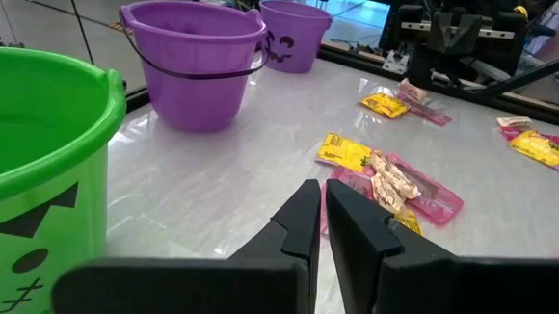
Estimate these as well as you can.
> How far from the tips of my gripper is the green bucket seen at (54, 104), in metres?
0.228 metres
